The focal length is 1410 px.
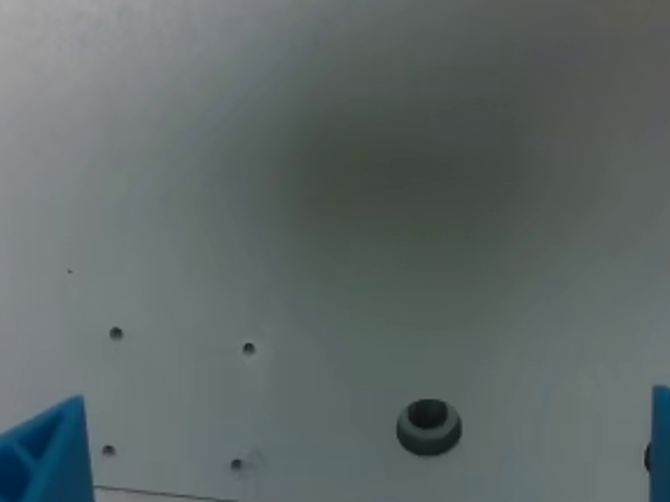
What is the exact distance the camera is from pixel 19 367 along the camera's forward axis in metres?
0.303

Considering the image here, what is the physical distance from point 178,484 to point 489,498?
2.75 inches

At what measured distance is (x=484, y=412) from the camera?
0.307 m

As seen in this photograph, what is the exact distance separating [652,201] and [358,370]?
7.1cm

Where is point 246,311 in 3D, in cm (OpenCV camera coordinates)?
(-1.9, 1.3, 29.8)

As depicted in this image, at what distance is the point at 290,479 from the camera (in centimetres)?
31.3

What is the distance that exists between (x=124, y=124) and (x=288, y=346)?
0.192 feet

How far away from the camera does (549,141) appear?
0.283 m

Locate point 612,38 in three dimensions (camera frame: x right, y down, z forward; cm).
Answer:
(5.4, -4.1, 27.5)

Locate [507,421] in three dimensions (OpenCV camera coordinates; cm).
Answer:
(3.8, 3.7, 30.8)

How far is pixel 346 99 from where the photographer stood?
0.920 feet

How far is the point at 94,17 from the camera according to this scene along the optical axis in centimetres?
27.5

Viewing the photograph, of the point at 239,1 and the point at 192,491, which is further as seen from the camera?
the point at 192,491

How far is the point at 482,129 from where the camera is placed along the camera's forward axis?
28.2 centimetres

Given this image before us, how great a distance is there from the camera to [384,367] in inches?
11.92

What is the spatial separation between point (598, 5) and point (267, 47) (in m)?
0.064

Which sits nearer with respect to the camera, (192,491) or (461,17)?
(461,17)

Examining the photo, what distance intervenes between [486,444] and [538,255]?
0.046 m

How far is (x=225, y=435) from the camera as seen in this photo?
30.9 cm
